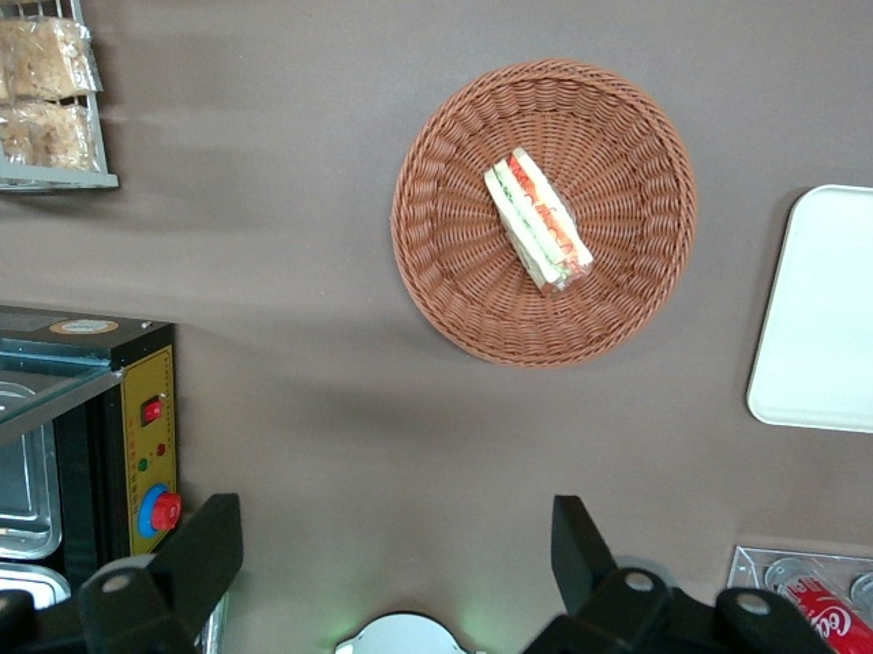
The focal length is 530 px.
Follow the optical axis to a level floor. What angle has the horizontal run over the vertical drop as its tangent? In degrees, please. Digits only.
13

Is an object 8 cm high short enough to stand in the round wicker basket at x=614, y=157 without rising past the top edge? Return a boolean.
False

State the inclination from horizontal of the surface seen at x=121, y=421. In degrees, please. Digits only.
86

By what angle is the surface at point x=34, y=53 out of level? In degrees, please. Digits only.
5

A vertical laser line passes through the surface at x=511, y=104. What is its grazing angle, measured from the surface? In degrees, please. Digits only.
33

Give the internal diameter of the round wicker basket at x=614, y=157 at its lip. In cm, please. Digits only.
27

